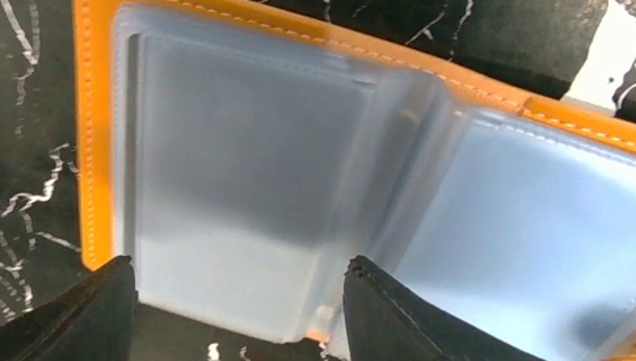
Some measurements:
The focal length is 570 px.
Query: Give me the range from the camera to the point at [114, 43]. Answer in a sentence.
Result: The depth is 128 millimeters.
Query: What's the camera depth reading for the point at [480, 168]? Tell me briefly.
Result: Estimated at 130 millimeters.
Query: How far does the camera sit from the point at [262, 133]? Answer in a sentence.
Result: I'd estimate 133 millimeters.
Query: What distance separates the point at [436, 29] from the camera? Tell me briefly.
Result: Maybe 122 millimeters.
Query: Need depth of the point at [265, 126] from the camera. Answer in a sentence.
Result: I'd say 132 millimeters.
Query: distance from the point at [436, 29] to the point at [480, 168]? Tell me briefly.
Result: Close to 32 millimeters.
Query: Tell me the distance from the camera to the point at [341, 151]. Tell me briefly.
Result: Somewhere near 134 millimeters.
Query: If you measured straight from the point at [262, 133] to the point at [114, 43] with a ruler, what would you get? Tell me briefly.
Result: Best guess: 40 millimeters.
